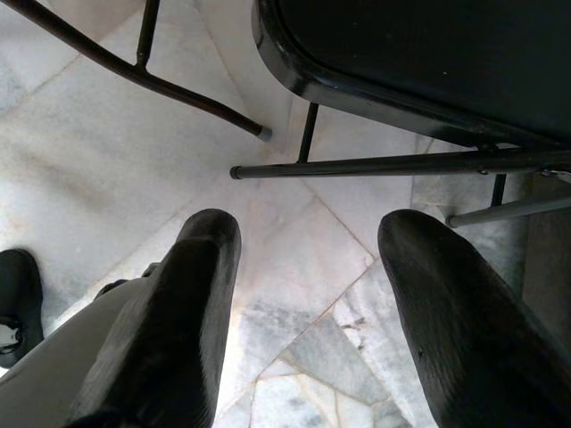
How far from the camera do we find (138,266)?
630mm

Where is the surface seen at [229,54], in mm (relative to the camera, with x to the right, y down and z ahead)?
(-106, -277, 662)

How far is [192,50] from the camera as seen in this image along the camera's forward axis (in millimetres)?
655

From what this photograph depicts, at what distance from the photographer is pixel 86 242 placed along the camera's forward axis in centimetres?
62.2

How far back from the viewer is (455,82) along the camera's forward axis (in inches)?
8.56

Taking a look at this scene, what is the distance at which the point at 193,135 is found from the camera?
0.648 metres

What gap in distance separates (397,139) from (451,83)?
1.610 feet

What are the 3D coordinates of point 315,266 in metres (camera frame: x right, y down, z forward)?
(0.051, 0.110, 0.667)

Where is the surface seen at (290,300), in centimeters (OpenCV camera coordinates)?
(0.5, 17.2, 66.1)

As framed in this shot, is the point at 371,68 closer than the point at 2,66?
Yes

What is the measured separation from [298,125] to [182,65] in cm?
23.5

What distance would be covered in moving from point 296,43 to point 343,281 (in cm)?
53.4

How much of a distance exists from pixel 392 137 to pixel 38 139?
632 mm

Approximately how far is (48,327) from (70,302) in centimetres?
5.4

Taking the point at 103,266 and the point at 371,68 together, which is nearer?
the point at 371,68

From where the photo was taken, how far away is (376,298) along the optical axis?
67.6 cm

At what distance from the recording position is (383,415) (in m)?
0.669

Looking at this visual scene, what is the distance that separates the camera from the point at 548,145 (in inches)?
10.46

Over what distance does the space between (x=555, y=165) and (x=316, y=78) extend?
20.3cm

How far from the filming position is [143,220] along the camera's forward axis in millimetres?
634
